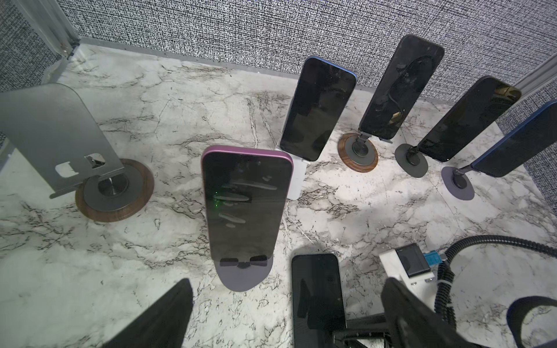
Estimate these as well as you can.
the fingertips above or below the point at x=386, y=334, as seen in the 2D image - above
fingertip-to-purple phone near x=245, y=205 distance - 3.7 inches
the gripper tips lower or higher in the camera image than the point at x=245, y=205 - lower
